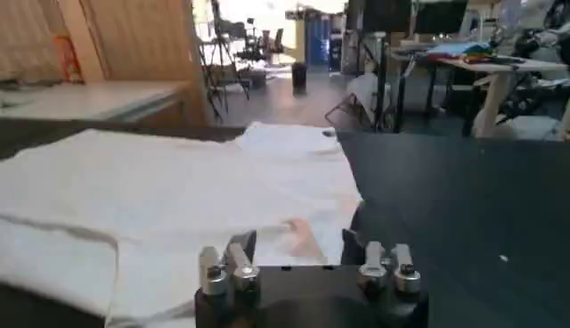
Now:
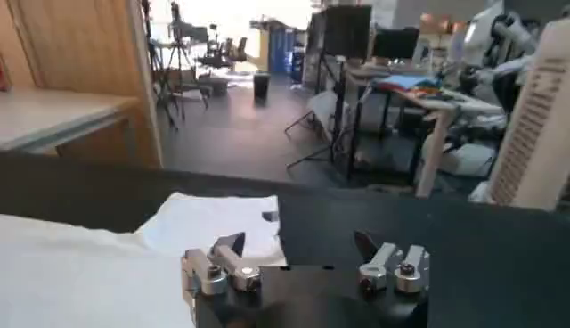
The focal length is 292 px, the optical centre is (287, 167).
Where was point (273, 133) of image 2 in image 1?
[314, 118]
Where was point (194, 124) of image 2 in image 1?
[237, 115]
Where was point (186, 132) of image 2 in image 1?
[231, 122]
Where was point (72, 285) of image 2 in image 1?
[171, 196]
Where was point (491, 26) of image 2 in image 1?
out of view
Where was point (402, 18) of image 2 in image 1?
out of view
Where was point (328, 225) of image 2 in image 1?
[381, 156]
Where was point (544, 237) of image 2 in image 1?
out of view
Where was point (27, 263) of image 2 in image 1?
[134, 184]
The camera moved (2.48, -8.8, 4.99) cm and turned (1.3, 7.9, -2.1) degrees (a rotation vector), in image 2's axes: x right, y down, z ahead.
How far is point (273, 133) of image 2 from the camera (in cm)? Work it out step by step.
In image 1: (314, 118)
Lens distortion: small
Without the rotation = (314, 118) rotated by (-1.3, -7.9, 2.1) degrees = (275, 125)
Shift in y = 125 − 133 = -8 px, too small to triangulate
Depth ≈ 349.8 cm
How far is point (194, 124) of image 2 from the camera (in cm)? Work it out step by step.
In image 1: (237, 115)
Lens distortion: small
Without the rotation = (237, 115) rotated by (-1.3, -7.9, 2.1) degrees = (196, 118)
Shift in y = 118 − 124 = -6 px, too small to triangulate
Depth ≈ 372.2 cm
